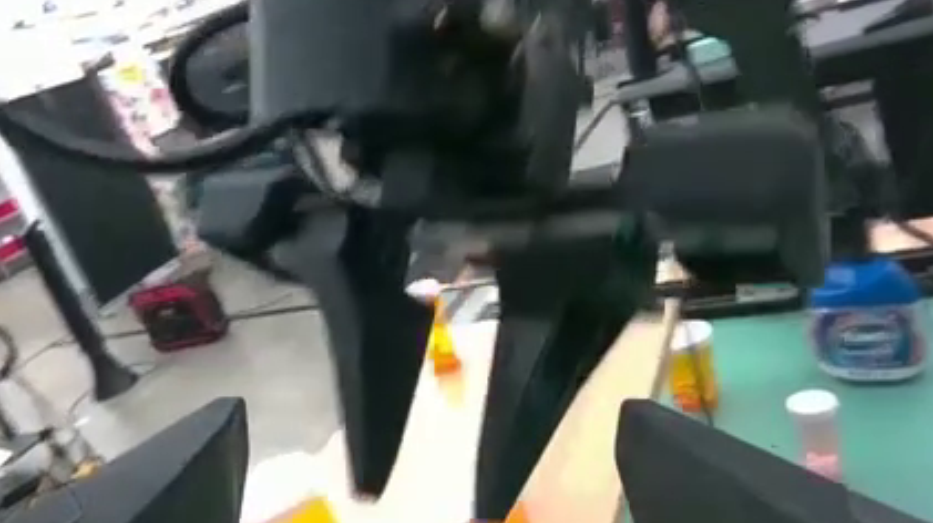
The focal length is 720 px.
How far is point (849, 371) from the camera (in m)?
0.55
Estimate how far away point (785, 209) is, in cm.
16.8
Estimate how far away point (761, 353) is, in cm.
63.3
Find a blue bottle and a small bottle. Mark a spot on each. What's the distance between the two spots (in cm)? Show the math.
Blue bottle: at (867, 322), depth ~ 53.0 cm
Small bottle: at (814, 406), depth ~ 46.0 cm
Difference in the image plane ~ 9.8 cm
Depth difference = 53.0 - 46.0 = 7.0 cm
Distance = sqrt(difference in the image plane**2 + depth difference**2) = sqrt(9.8**2 + 7.0**2) = 12.0 cm
